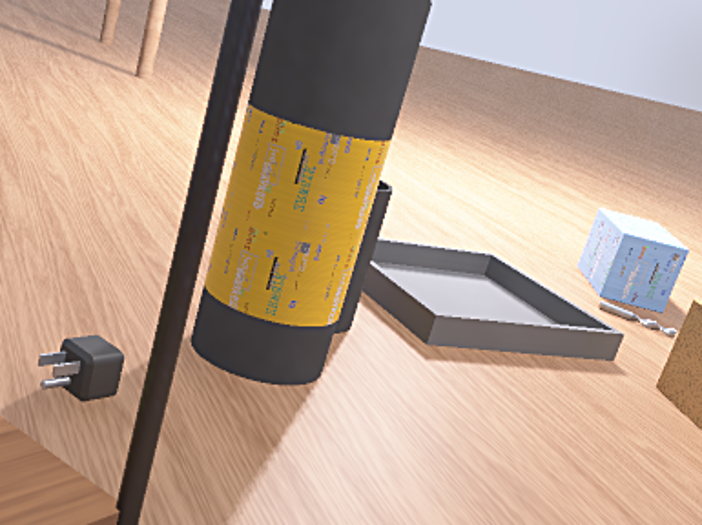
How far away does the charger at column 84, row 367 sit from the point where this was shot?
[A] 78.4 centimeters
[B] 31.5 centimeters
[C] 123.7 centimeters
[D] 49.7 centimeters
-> [D] 49.7 centimeters
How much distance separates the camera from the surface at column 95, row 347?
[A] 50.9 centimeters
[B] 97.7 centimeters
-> [A] 50.9 centimeters
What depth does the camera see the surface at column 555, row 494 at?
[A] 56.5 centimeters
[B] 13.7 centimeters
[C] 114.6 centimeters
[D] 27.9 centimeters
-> [A] 56.5 centimeters
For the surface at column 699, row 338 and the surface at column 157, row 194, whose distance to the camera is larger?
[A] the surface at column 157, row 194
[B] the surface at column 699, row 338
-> [A] the surface at column 157, row 194
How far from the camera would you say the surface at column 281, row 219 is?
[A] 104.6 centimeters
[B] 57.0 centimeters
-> [B] 57.0 centimeters
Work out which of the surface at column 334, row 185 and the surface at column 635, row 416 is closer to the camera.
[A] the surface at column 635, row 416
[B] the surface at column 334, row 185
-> [B] the surface at column 334, row 185
